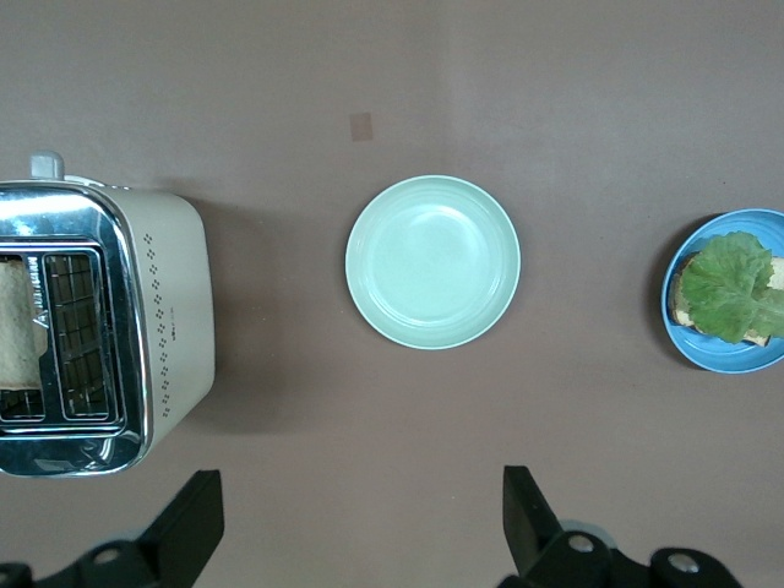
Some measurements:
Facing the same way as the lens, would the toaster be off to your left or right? left
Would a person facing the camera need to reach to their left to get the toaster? no
